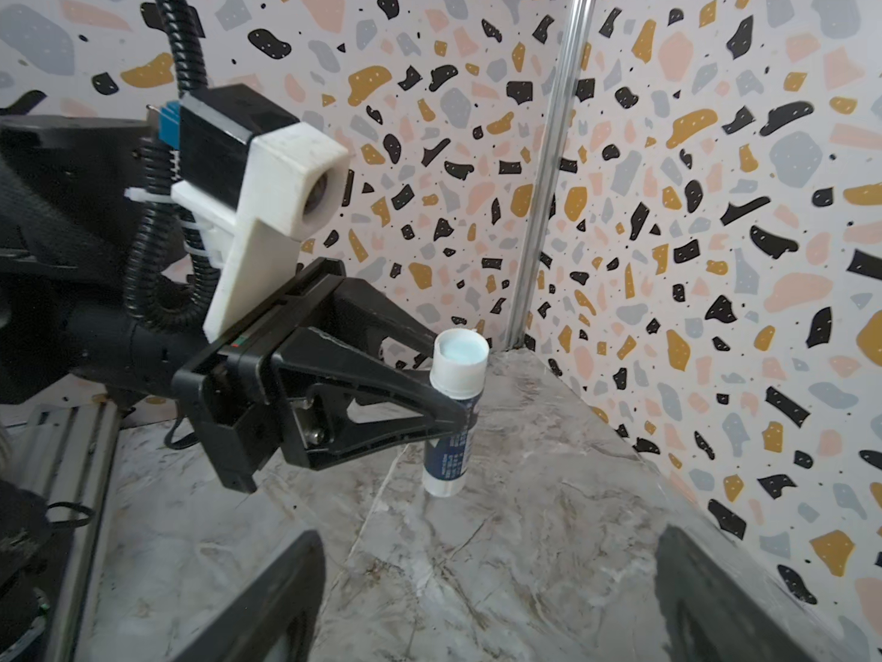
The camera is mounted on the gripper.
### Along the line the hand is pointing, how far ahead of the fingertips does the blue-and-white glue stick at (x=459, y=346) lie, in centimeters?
around 9.0 centimeters

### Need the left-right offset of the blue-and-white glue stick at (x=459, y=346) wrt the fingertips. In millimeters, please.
left 12 millimeters

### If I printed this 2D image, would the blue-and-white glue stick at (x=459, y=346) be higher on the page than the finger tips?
yes

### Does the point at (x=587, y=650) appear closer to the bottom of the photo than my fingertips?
yes

